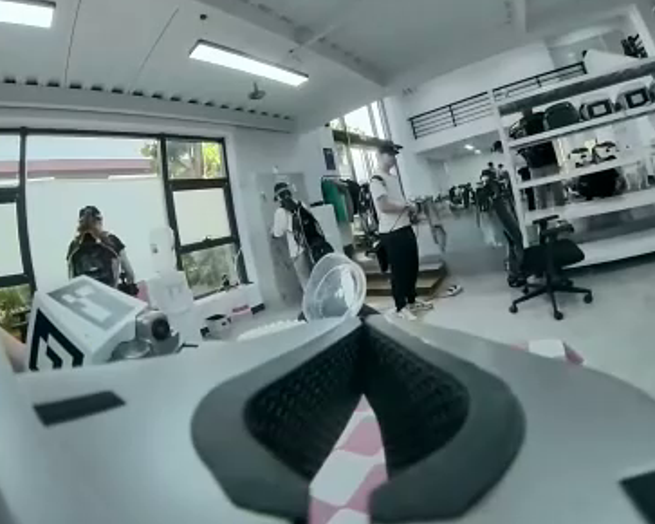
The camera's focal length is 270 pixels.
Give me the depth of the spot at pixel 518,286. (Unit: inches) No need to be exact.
Estimated at 94 inches.
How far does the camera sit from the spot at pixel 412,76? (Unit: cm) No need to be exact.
About 285 centimeters from the camera.
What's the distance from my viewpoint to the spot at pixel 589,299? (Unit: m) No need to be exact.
That's 1.61 meters.
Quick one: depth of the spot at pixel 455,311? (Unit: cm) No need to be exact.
I'd estimate 241 centimeters.
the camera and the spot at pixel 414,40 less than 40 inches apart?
No.
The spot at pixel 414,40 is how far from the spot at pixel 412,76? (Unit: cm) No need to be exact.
Roughly 59 centimeters.
